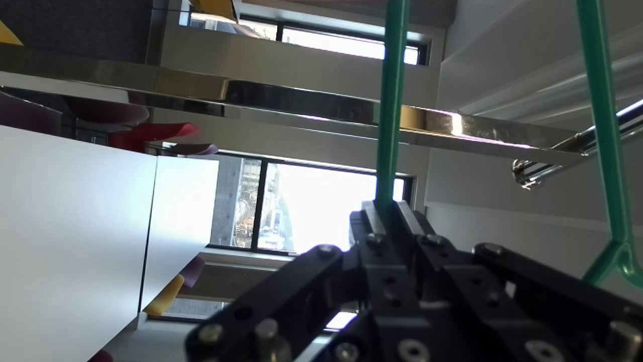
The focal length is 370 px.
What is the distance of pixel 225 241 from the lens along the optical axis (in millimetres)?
4767

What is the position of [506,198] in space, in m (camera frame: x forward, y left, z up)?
(2.275, -1.130, -0.096)

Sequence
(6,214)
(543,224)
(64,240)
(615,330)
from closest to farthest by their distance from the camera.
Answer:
(615,330)
(6,214)
(64,240)
(543,224)

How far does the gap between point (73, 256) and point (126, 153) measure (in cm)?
50.9

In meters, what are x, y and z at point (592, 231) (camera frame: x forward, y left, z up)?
(1.500, -1.096, -0.196)

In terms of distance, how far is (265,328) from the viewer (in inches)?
3.43

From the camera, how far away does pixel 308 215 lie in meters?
4.748

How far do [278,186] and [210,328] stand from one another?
4.629m

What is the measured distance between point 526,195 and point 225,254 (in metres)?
3.667

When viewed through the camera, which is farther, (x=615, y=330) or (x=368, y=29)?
(x=368, y=29)

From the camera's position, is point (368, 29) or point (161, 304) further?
point (368, 29)

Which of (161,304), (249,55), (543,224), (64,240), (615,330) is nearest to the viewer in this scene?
(615,330)

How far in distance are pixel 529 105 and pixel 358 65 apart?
2243mm

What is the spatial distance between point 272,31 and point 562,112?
359.1cm

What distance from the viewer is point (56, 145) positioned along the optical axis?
3.449 ft

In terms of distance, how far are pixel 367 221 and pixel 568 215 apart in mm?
1858

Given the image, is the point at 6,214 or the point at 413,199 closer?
the point at 6,214

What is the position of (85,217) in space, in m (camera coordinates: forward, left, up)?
(1.291, 0.832, -0.121)

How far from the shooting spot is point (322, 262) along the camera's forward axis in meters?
0.113

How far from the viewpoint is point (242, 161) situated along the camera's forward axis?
4.638m

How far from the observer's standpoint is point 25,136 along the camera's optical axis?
2.981 ft

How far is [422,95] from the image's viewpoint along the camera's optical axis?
12.974ft

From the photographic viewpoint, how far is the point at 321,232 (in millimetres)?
4790
